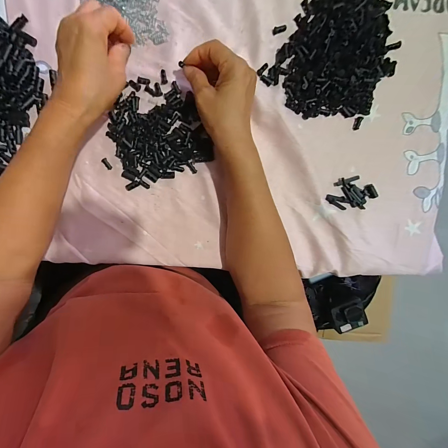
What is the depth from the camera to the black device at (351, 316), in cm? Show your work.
Edge pixels: (333, 327), (366, 315)
True size parallel to the image plane ≈ 8.5 cm
Apparent size = √((366 − 333)² + (327 − 315)²) = 35 px
Focal length ≈ 240 px
Distance = focal length × true size / apparent size = 240 × 8.5 / 35 = 58.3 cm
